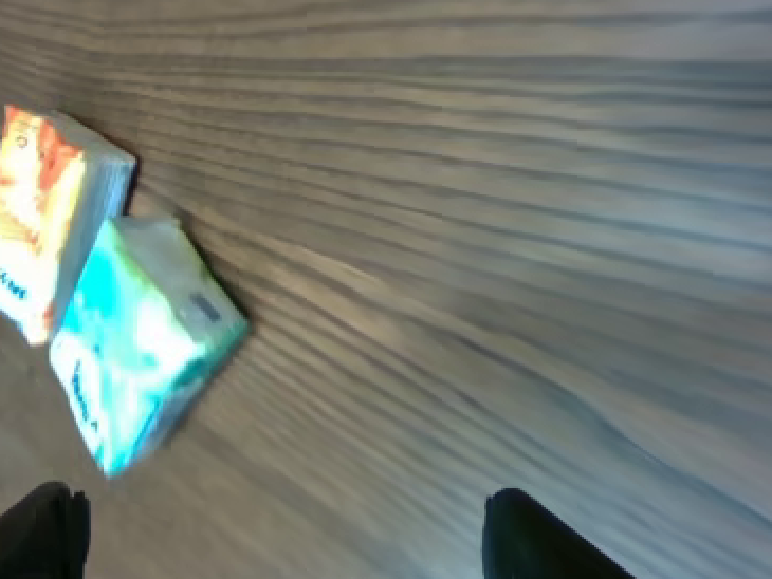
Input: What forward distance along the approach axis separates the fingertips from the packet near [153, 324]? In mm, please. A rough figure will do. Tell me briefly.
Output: Roughly 101 mm.
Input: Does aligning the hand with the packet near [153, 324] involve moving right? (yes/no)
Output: No.
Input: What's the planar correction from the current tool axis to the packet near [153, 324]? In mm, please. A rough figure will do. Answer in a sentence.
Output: Go 43 mm left and 25 mm down.
